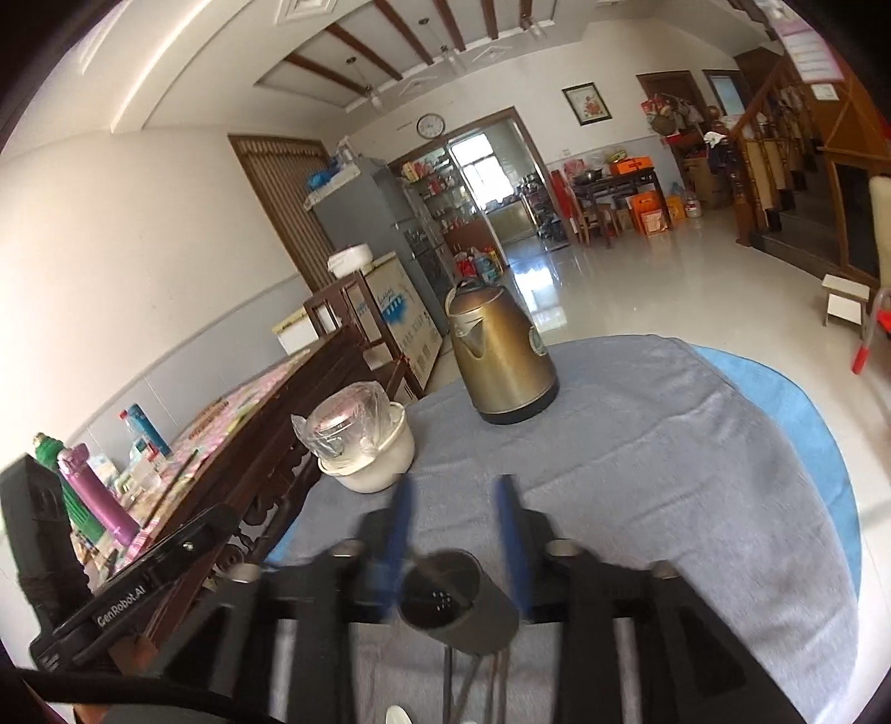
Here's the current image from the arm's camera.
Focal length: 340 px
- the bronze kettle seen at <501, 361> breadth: 137 millimeters
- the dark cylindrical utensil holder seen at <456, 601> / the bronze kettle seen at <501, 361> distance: 347 millimeters
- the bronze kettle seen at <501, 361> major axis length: 230 millimeters
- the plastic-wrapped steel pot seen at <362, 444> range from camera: 498 millimeters
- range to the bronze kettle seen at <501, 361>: 498 millimeters
